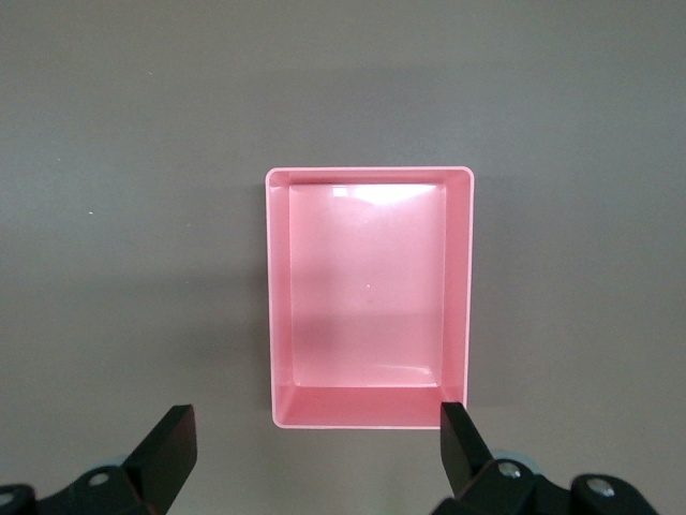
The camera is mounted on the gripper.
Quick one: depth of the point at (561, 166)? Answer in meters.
0.561 m.
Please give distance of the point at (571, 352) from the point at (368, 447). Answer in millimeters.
329 mm.
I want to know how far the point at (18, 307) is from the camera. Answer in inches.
24.0 in.
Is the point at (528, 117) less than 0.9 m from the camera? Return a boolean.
True
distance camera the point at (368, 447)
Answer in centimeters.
62.0 cm.
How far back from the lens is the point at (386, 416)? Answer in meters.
0.532 m.
